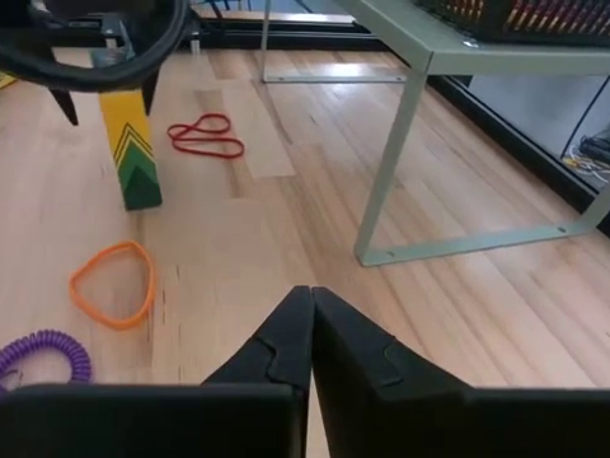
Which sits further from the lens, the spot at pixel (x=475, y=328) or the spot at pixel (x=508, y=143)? The spot at pixel (x=508, y=143).
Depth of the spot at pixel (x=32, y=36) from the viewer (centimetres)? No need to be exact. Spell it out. Twenty-one centimetres.
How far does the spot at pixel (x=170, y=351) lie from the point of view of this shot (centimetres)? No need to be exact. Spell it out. Twenty-three centimetres.
